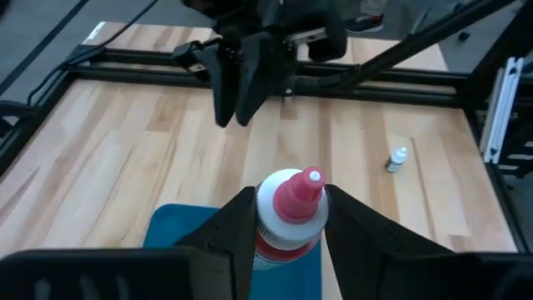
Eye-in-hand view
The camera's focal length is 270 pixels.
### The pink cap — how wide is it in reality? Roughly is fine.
I'd estimate 14 mm.

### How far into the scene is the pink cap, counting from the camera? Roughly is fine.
83 mm from the camera.

